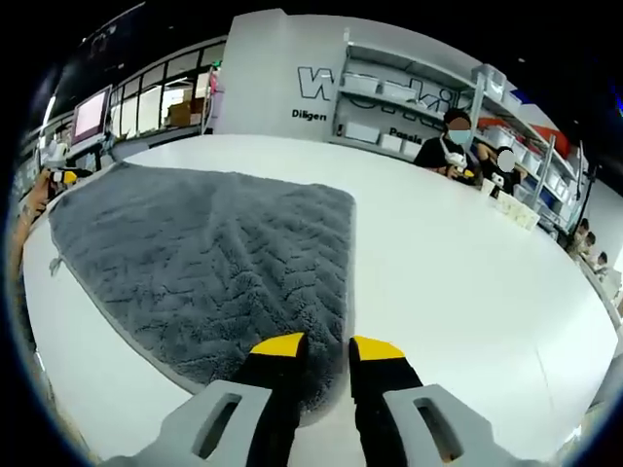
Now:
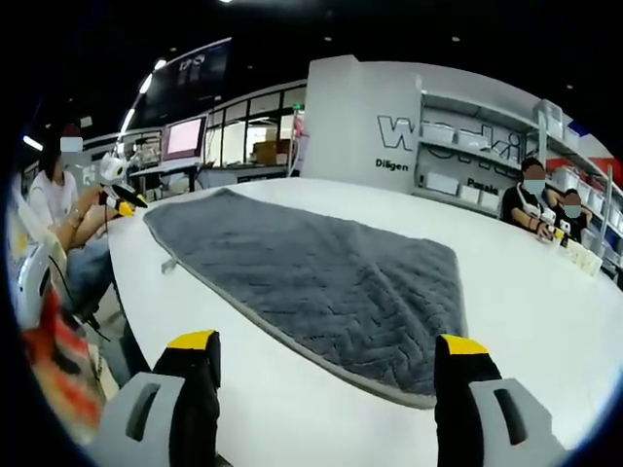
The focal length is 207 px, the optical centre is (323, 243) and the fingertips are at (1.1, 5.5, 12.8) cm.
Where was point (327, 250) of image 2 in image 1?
[188, 211]
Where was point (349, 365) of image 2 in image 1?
[174, 364]
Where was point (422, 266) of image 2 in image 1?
[302, 217]
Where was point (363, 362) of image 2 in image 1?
[188, 360]
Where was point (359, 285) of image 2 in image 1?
[208, 252]
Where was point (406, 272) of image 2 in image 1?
[274, 228]
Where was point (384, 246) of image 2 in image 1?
[259, 197]
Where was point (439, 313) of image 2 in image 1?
[306, 286]
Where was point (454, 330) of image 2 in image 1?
[327, 309]
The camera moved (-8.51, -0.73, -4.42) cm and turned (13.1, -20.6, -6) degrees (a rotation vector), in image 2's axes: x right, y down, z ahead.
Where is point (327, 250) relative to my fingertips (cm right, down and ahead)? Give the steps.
In image 1: (188, 211)
Lens distortion: too large to triangulate
Depth ≈ 31.0 cm
Right of the camera = (x - centre x) · depth / focal length = (327 - 323) · 31.0 / 207 = 0.6 cm
Down from the camera = (y - centre y) · depth / focal length = (250 - 243) · 31.0 / 207 = 1.0 cm
From the fingertips = (right, down, depth) - fingertips = (0.6, 1.0, 31.0) - (1.1, 5.5, 12.8) = (-0.5, -4.5, 18.2) cm
Between the fingers? no
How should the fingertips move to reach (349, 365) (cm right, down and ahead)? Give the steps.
In image 1: (174, 364)
Lens distortion: too large to triangulate
Depth ≈ 13.7 cm
Right of the camera ≈ 2.0 cm
Down from the camera ≈ 9.3 cm
From the fingertips = (right, down, depth) - fingertips = (2.0, 9.3, 13.7) - (1.1, 5.5, 12.8) = (0.9, 3.8, 0.9) cm
Between the fingers? no
